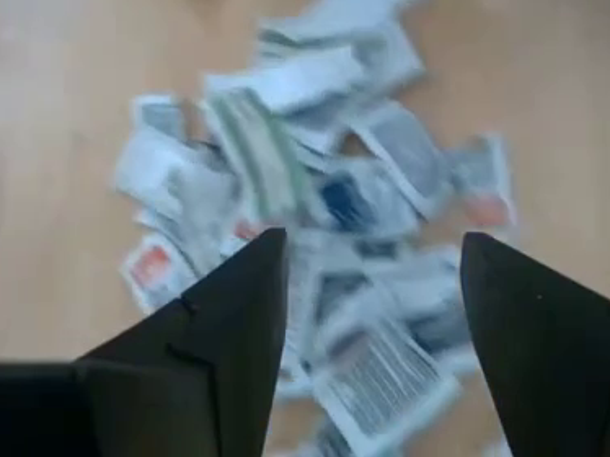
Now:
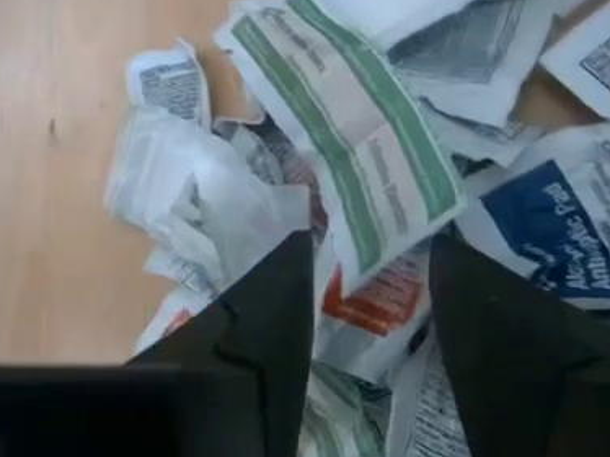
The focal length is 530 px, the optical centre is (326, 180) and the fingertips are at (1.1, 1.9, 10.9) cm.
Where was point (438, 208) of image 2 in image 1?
[291, 188]
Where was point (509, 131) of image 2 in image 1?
[330, 154]
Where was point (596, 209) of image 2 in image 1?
[365, 195]
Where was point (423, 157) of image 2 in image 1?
[292, 169]
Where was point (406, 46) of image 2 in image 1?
[292, 115]
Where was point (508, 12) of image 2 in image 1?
[339, 100]
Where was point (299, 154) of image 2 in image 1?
[232, 161]
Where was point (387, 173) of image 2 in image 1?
[275, 174]
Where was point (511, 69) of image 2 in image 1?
[336, 127]
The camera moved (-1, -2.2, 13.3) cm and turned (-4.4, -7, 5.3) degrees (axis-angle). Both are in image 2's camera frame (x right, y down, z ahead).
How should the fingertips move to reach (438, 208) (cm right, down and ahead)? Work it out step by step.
Same point in image 1: (291, 188)
Lens distortion: small
Corrected for the turn = (291, 188) rotated by (4.4, 7, -5.3) degrees = (355, 147)
Parallax in x = 355 − 438 = -83 px
Pixels from centre = 355 − 326 = 29 px
Depth = (focal length × move right − pixels from centre × move ahead) ÷ parallax = (530 × (-1) − 29 × 13.3) ÷ (-83) = (-530 − 385.7) ÷ (-83) = -915.7 ÷ (-83) = 11.0 cm
Right of the camera = (x − centre x) × depth ÷ focal length = (438 − 326) × 11.0 ÷ 530 = 2.3 cm
Down from the camera = (y − centre y) × depth ÷ focal length = (208 − 180) × 11.0 ÷ 530 = 0.6 cm
Offset = (right, down, depth) − fingertips = (2.3, 0.6, 11.0) − (1.1, 1.9, 10.9) = (1.2, -1.3, 0.1) cm
Between the fingers? maybe
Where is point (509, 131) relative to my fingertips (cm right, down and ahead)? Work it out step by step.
Same point in image 1: (330, 154)
Lens distortion: small
Corrected for the turn = (330, 154) rotated by (4.4, 7, -5.3) degrees = (391, 109)
Parallax in x = 391 − 509 = -118 px
Pixels from centre = 391 − 326 = 65 px
Depth = (focal length × move right − pixels from centre × move ahead) ÷ parallax = (530 × (-1) − 65 × 13.3) ÷ (-118) = (-530 − 864.5) ÷ (-118) = -1394.5 ÷ (-118) = 11.8 cm
Right of the camera = (x − centre x) × depth ÷ focal length = (509 − 326) × 11.8 ÷ 530 = 4.1 cm
Down from the camera = (y − centre y) × depth ÷ focal length = (131 − 180) × 11.8 ÷ 530 = -1.1 cm
Offset = (right, down, depth) − fingertips = (4.1, -1.1, 11.8) − (1.1, 1.9, 10.9) = (3.0, -3.0, 0.9) cm
Between the fingers? no
